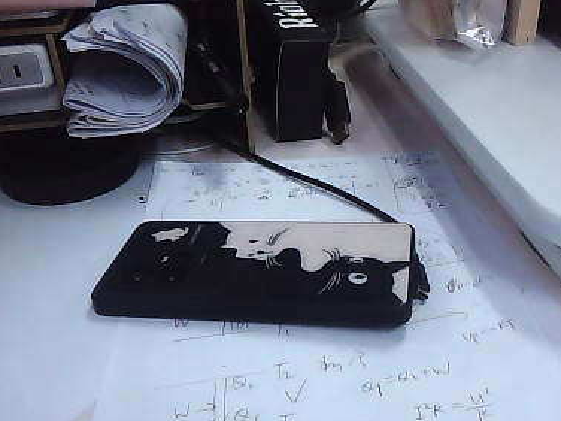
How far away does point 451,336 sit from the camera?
32.9cm

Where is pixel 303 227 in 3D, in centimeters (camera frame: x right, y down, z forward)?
(1.3, 1.0, 39.2)

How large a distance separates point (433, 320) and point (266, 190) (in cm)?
16.7

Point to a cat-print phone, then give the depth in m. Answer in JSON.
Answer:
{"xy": [257, 272], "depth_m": 0.357}

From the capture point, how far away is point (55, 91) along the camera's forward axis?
47.5cm

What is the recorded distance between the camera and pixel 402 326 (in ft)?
1.104

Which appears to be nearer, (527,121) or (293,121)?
(527,121)

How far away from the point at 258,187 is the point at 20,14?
190 millimetres

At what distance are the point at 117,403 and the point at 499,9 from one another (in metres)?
0.398

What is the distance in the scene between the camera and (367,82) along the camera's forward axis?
0.634 metres

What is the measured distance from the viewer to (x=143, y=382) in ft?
1.027

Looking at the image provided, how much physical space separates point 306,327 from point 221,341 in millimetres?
43

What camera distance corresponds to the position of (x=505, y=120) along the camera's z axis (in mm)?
411

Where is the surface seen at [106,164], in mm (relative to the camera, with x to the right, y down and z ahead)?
(-120, -31, 471)

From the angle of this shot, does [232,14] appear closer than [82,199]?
No

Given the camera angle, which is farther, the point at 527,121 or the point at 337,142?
the point at 337,142

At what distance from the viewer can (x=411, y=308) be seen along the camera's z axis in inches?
12.93

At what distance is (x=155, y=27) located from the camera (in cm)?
47.3
